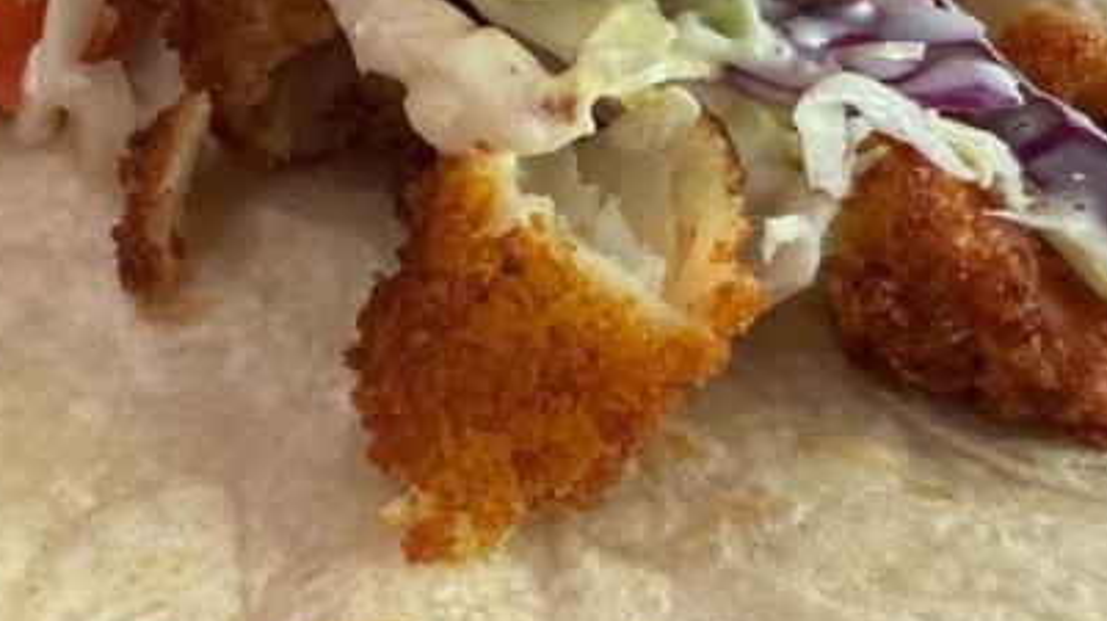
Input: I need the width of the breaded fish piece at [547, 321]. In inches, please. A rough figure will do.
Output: Measured across, the breaded fish piece at [547, 321] comes to 1 in.
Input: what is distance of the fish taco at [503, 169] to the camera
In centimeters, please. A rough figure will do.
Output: From where the picture was taken, the fish taco at [503, 169] is about 23 cm away.
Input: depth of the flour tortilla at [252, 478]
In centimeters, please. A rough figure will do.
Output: Measured from the camera, the flour tortilla at [252, 478] is 23 cm away.
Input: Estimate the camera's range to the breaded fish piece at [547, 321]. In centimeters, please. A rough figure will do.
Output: The estimated depth of the breaded fish piece at [547, 321] from the camera is 22 cm.
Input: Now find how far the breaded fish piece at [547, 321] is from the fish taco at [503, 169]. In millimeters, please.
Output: The 3D distance between the fish taco at [503, 169] and the breaded fish piece at [547, 321] comes to 14 mm.
